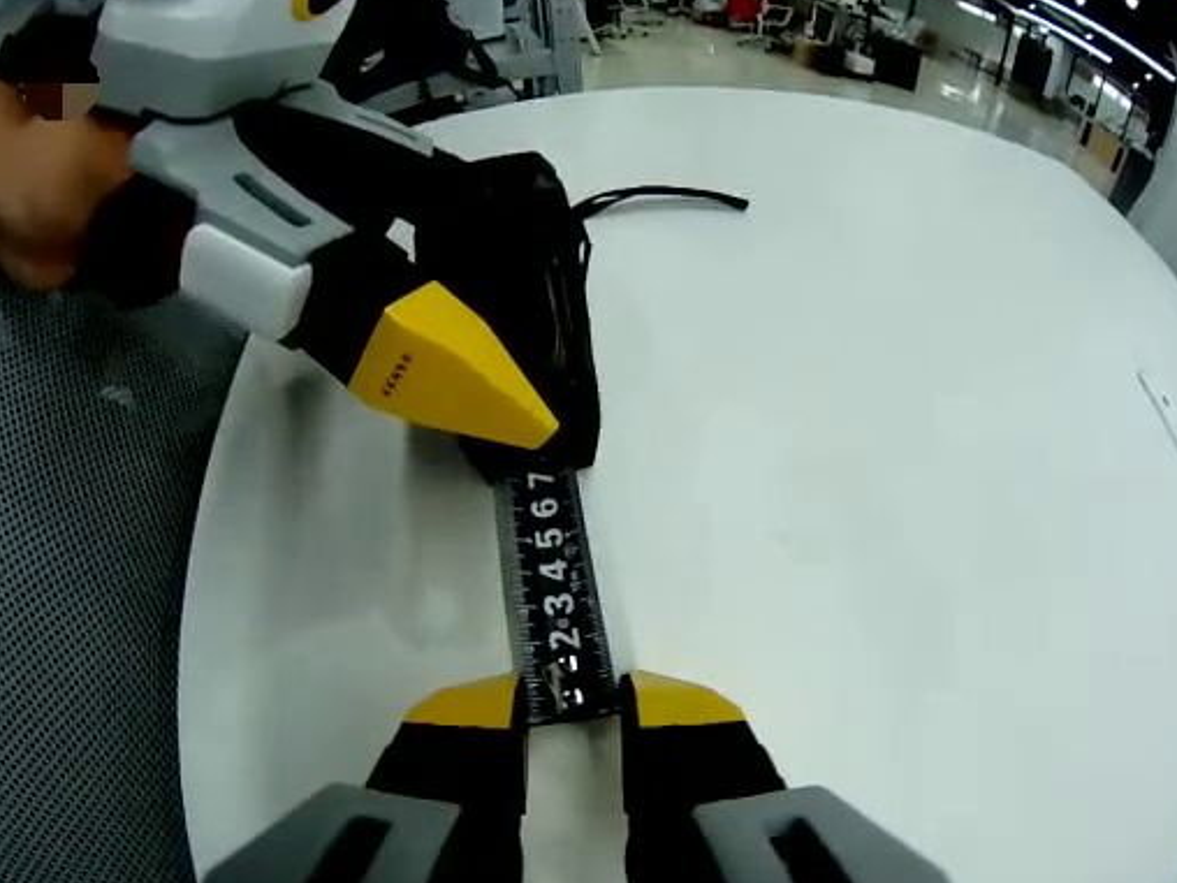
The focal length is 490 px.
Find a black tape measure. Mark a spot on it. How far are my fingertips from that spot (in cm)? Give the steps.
Where the fingertips would meet: pixel (591, 670), depth: about 12.5 cm
Black tape measure: pixel (566, 673), depth: about 11.4 cm
Ahead = object depth - fingertip depth = 11.4 - 12.5 = -1.1 cm
Right of the fingertips: about -0.7 cm
Down from the fingertips: about -0.5 cm
Straight-line distance = sqrt(ahead^2 + right^2 + down^2) = sqrt((-1.1)^2 + (-0.7)^2 + (-0.5)^2) = 1.4 cm
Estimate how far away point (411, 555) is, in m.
0.152
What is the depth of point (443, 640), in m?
0.136
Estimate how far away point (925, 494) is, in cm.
14.8
